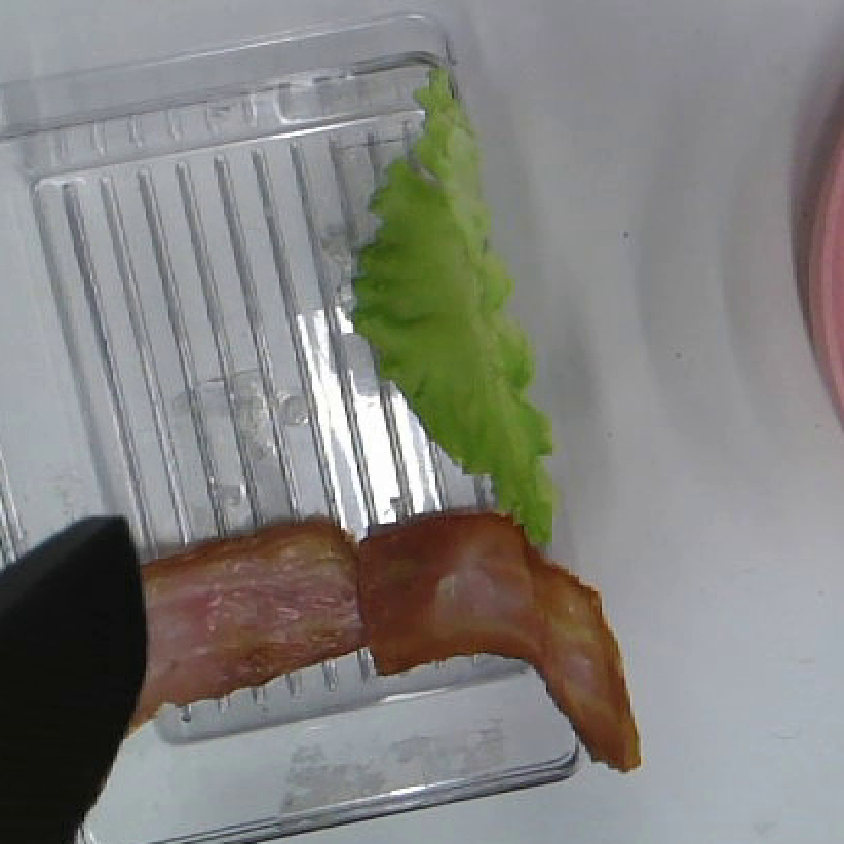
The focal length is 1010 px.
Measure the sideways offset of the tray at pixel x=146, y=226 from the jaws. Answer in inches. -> Left: 4 in
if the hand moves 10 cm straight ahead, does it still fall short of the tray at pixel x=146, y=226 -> Yes
